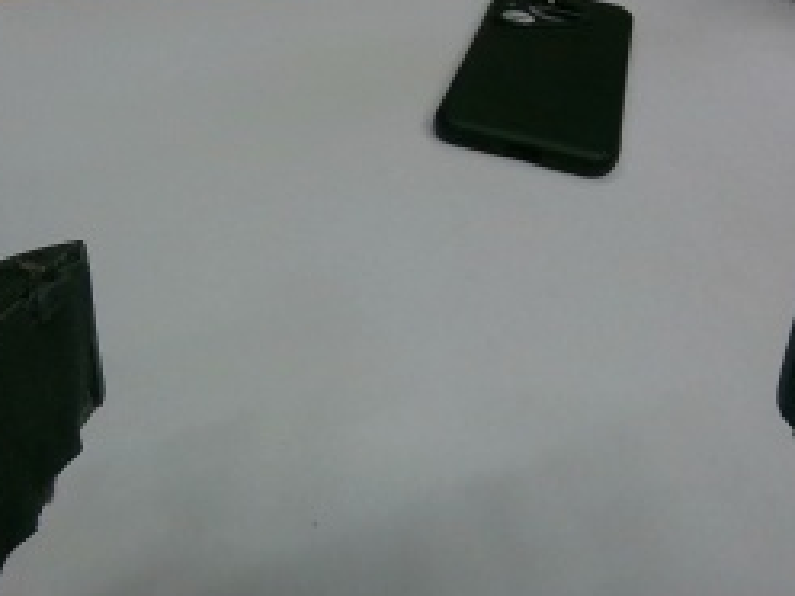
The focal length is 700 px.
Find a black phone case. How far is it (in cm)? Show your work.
Location: (533, 107)
Edge pixels: (465, 55), (623, 95)
Size in pixels = √((623 − 465)² + (95 − 55)²) = 163 px
Real size ≈ 7.5 cm
Depth = focal length × real size ÷ size in pixels = 700 × 7.5 ÷ 163 = 32.2 cm
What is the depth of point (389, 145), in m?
0.289
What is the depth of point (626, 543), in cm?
17.1
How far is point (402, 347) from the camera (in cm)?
21.1
